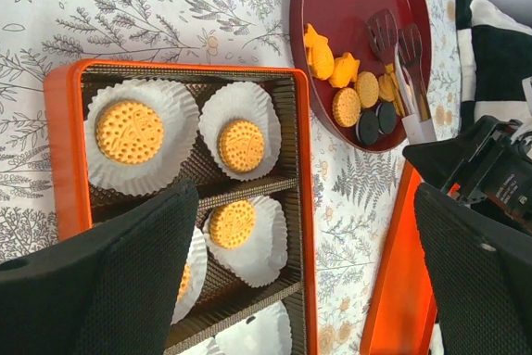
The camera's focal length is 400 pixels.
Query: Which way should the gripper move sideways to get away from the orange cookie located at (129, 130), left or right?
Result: right
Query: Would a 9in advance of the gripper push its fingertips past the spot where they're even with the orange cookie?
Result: yes
